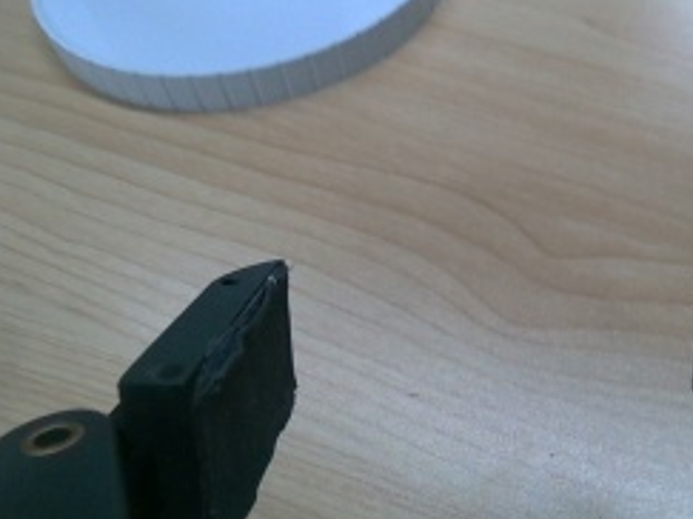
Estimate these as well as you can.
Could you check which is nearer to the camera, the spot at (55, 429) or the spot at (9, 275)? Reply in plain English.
The spot at (55, 429) sits closer.
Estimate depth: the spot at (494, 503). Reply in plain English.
13.8 centimetres or so.
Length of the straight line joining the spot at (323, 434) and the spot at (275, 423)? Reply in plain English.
They're about 7.0 centimetres apart.
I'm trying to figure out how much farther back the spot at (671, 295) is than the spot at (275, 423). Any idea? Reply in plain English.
6.9 centimetres behind.
